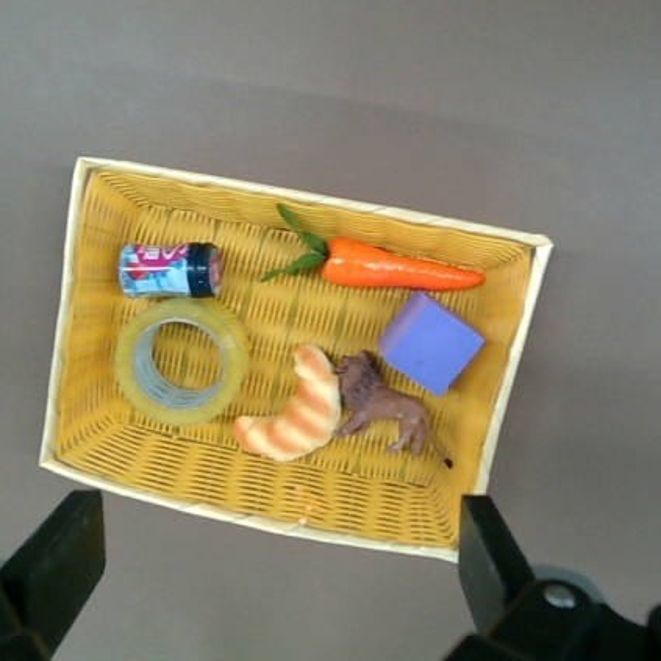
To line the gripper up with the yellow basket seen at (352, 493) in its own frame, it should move 3.8 cm to the right and 17.6 cm down.
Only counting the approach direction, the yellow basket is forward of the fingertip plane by 38.0 cm.
